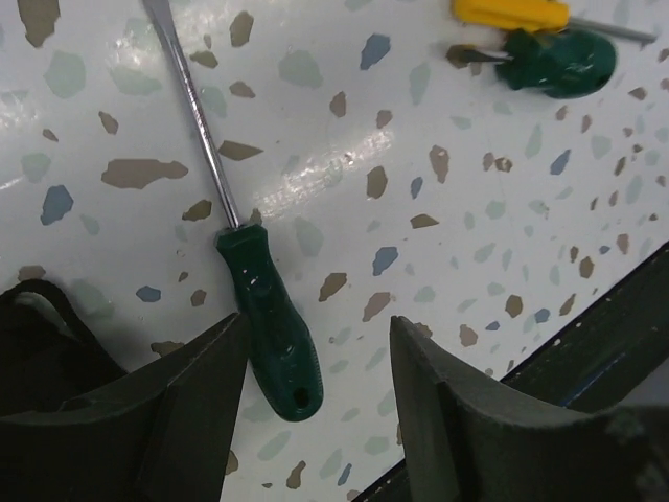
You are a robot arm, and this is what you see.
- estimated depth of the small screwdriver seen at [505, 18] (cm): 19
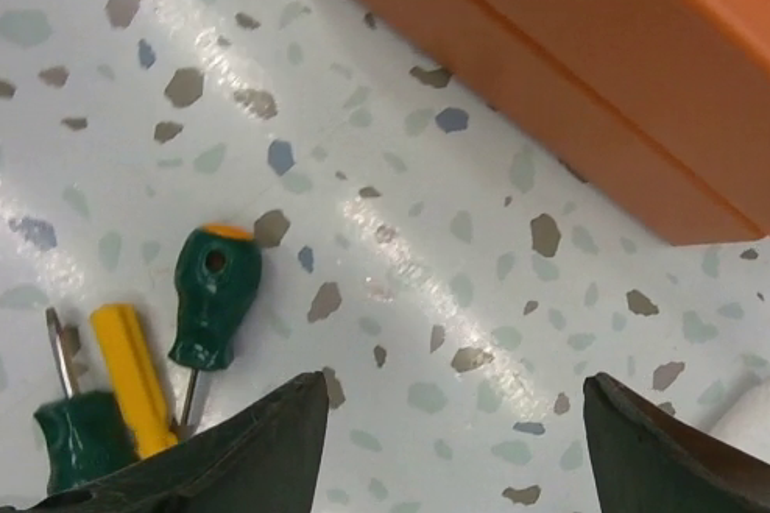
- estimated depth of the orange box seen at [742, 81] (cm): 17
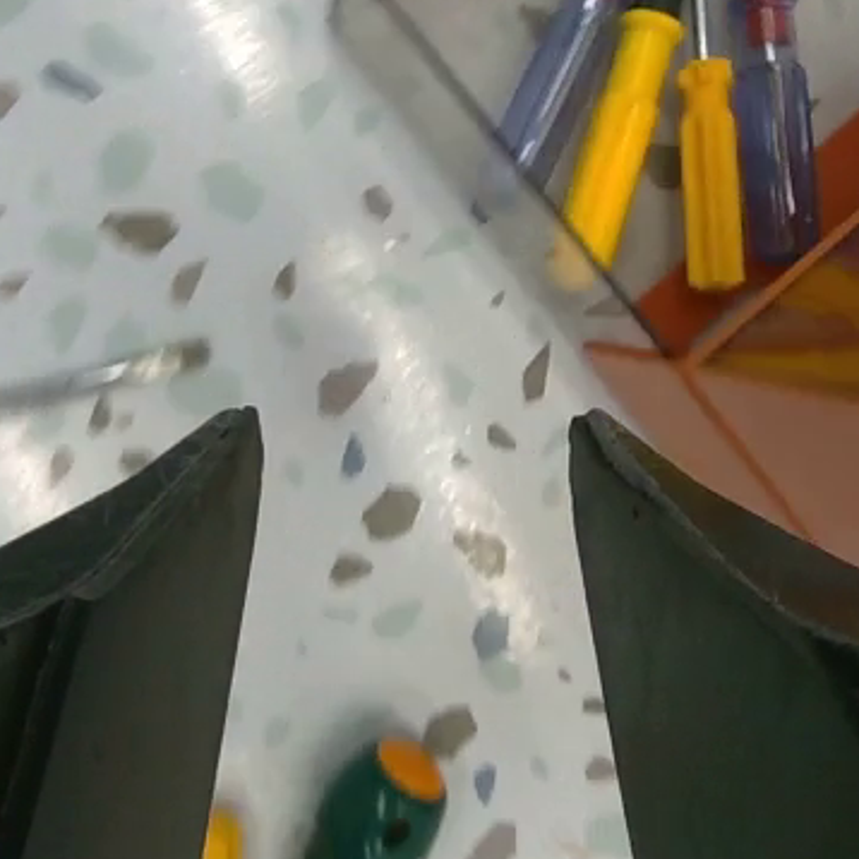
- estimated depth of the small screwdriver seen at [771, 106] (cm): 28
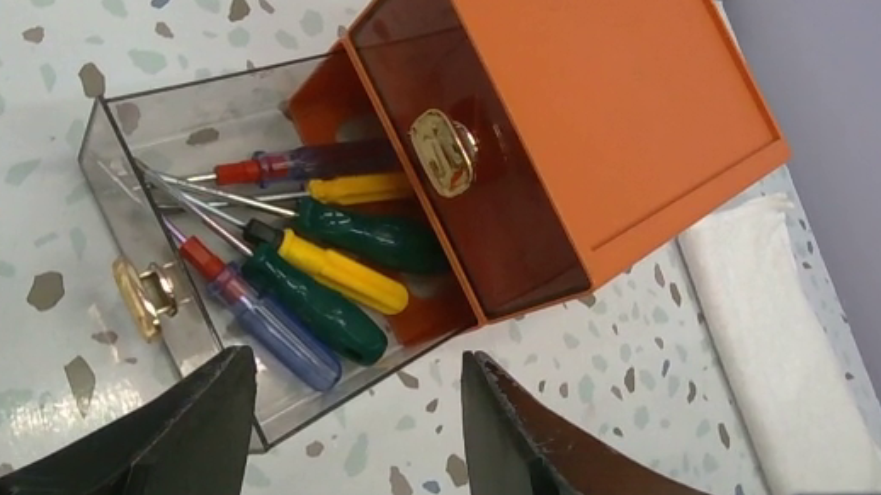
- estimated depth of the small screwdriver seen at [264, 317] (cm): 33
